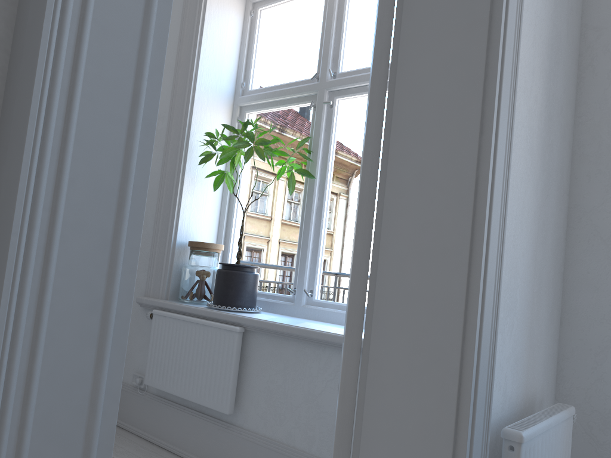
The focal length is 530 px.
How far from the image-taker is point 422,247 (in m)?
1.09

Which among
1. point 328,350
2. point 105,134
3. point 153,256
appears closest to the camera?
point 105,134

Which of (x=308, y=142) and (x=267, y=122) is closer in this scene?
(x=308, y=142)

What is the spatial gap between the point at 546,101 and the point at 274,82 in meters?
1.94

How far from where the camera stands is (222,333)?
2.49 meters

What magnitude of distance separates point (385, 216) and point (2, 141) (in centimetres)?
87

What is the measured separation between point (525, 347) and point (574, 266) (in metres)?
0.42

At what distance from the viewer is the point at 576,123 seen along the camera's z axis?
171 cm

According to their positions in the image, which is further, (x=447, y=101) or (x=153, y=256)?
(x=153, y=256)

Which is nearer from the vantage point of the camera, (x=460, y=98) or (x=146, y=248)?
(x=460, y=98)

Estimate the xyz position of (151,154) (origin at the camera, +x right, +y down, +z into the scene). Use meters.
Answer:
(-0.13, -0.07, 0.44)

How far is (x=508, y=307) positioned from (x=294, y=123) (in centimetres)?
196

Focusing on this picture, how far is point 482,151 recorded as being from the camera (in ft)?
3.43

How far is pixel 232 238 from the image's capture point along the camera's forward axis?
3.16 m

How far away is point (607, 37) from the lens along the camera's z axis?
168 cm

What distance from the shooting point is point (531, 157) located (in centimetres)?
138

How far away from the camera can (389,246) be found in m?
1.14

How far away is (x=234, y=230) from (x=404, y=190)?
2137mm

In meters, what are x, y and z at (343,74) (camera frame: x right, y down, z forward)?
(0.20, -0.83, 2.77)

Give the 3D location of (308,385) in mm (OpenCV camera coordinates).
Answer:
(14, 643, 2235)

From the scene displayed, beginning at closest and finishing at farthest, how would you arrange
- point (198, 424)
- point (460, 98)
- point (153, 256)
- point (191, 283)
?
point (460, 98)
point (198, 424)
point (191, 283)
point (153, 256)

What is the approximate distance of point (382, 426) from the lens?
109 centimetres

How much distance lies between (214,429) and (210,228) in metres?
1.15
